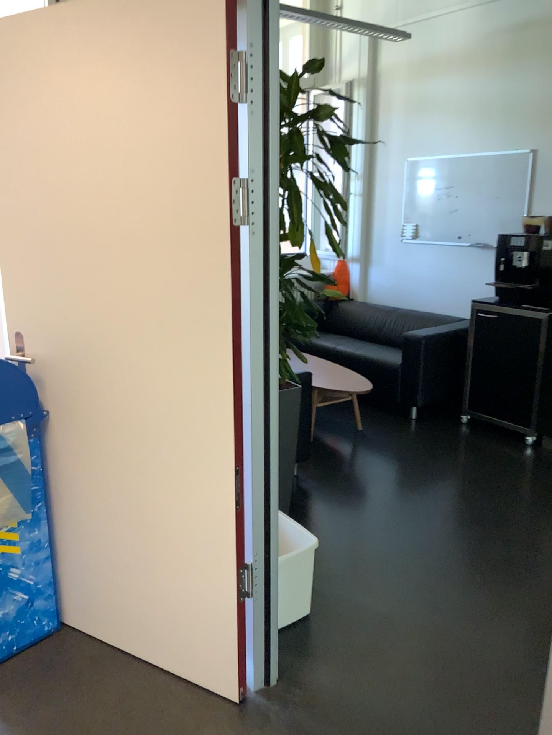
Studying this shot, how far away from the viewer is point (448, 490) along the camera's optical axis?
3.42 meters

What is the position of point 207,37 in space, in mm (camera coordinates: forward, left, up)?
(1517, 167, 796)

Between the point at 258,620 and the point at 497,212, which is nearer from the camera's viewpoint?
the point at 258,620

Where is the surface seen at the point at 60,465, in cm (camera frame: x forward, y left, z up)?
(217, 76, -37)

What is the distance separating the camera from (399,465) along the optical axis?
12.3 feet

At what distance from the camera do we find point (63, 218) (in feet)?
6.25

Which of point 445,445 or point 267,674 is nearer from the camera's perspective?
point 267,674

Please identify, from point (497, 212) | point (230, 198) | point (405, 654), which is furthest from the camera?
point (497, 212)

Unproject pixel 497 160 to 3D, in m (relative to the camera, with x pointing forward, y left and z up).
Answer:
(4.51, -1.63, 1.46)

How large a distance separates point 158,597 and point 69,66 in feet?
5.49

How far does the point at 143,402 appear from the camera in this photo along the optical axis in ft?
6.22

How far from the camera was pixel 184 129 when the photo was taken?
161 centimetres

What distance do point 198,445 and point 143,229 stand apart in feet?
2.11

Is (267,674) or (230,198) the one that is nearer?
(230,198)

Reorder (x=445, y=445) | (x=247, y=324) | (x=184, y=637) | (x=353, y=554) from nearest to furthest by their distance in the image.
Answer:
(x=247, y=324), (x=184, y=637), (x=353, y=554), (x=445, y=445)

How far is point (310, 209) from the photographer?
264 cm

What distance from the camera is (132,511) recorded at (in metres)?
2.03

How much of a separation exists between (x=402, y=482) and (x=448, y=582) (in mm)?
973

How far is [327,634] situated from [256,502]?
27.5 inches

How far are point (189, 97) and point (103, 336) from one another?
0.76 meters

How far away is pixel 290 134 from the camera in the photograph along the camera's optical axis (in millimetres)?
2494

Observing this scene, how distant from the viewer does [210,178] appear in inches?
63.1

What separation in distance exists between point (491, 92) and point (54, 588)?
427cm
